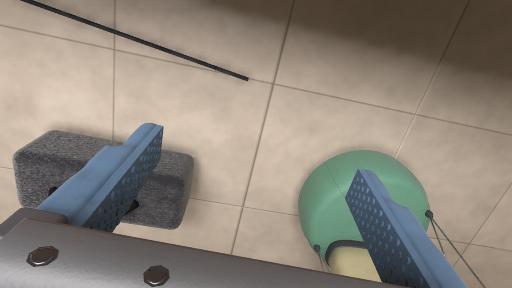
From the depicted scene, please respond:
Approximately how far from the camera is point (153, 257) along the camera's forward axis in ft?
0.192

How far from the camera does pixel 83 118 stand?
1.171m

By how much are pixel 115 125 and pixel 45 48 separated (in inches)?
14.01

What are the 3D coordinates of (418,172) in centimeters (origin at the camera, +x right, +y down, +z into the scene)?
(73.6, 12.9, 131.7)

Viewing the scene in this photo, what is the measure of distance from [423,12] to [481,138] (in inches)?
24.43

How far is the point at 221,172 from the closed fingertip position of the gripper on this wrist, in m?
1.157

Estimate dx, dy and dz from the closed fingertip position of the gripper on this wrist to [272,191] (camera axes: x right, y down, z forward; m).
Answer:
(0.074, 0.209, 1.191)

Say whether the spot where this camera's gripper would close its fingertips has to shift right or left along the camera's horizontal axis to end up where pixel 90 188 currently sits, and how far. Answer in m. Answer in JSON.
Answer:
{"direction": "left", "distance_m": 0.053}

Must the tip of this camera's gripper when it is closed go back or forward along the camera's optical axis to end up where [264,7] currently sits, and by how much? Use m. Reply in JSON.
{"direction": "forward", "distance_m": 0.860}

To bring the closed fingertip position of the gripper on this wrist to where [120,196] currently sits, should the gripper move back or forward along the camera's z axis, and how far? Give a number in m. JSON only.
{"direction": "back", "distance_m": 0.050}

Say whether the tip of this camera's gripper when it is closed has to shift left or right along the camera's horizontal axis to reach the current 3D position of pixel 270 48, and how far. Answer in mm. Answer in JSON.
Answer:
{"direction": "right", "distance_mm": 52}

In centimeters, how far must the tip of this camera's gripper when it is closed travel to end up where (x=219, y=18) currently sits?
99.1

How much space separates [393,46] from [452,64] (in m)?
0.250

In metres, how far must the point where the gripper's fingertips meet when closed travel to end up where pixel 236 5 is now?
0.988

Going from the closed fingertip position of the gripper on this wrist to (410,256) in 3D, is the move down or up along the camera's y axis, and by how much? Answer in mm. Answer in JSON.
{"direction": "down", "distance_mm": 28}

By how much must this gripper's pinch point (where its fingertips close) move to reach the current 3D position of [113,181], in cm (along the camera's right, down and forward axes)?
(-4.9, 0.2, -5.5)

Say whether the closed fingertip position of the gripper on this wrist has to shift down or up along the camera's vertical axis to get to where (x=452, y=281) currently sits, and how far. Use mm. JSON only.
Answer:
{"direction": "down", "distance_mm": 33}

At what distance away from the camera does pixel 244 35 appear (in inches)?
41.35

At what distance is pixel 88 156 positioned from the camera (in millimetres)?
1043

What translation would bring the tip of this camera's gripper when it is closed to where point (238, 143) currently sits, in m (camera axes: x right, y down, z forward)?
(-0.076, -0.012, 1.082)
